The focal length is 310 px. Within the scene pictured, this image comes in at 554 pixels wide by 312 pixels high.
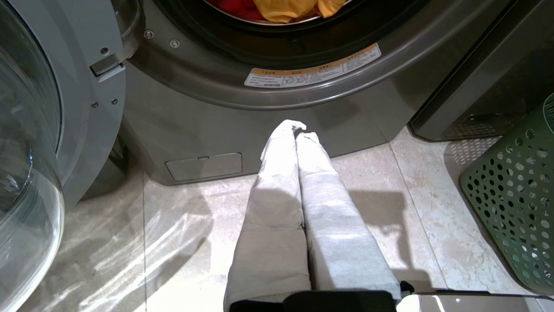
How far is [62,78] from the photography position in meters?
0.26

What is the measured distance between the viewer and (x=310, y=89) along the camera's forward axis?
51.5 centimetres

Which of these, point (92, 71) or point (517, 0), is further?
point (517, 0)

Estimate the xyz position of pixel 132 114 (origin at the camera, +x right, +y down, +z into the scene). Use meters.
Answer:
(-0.213, -0.062, 0.450)

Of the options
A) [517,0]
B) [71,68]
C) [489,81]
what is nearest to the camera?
[71,68]

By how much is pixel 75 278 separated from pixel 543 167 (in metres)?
0.93

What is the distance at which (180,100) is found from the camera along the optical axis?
0.44 metres

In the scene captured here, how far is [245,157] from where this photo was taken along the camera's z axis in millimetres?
656

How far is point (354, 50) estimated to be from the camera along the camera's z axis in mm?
496

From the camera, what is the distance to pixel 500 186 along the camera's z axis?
2.140 ft

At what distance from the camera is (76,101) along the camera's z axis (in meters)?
0.28

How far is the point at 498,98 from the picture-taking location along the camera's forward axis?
675mm

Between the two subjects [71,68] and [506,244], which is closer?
[71,68]

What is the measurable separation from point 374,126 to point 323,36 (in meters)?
0.27

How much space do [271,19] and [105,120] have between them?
31.1 centimetres

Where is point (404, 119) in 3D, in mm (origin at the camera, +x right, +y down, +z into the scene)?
(288, -82, 718)

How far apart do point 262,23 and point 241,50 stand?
0.10m

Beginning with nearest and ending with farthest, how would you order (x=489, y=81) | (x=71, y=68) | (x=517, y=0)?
(x=71, y=68) < (x=517, y=0) < (x=489, y=81)

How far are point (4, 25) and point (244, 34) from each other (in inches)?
12.33

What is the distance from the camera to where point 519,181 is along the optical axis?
0.60 meters

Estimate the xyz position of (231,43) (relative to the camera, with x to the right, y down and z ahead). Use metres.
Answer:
(-0.062, -0.150, 0.414)

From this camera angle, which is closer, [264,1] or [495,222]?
[264,1]

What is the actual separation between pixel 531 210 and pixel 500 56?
0.29 m
